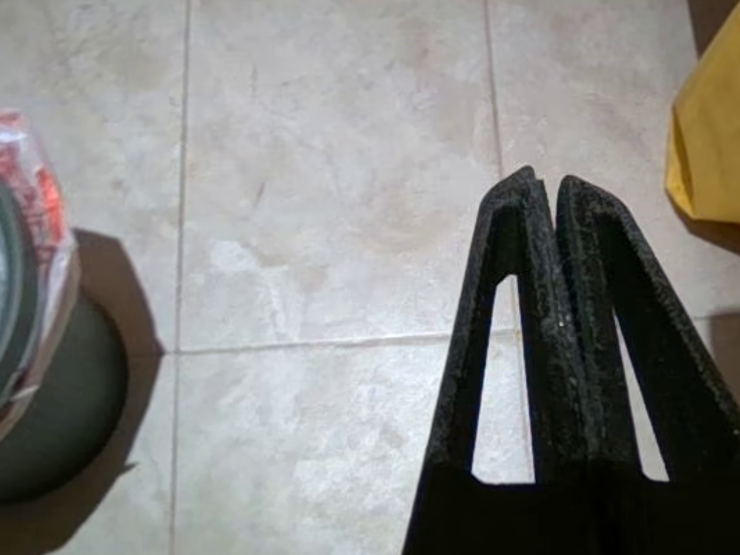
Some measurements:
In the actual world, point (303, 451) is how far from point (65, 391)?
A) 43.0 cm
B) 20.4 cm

B) 20.4 cm

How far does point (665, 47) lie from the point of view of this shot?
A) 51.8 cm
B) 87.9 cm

B) 87.9 cm

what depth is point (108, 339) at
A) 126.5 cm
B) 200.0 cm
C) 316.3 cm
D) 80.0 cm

D) 80.0 cm

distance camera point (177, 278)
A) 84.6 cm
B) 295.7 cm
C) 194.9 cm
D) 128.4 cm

A) 84.6 cm

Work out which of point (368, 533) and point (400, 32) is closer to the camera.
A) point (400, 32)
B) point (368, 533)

B) point (368, 533)

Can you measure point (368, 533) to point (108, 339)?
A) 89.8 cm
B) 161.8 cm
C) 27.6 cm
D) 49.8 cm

C) 27.6 cm

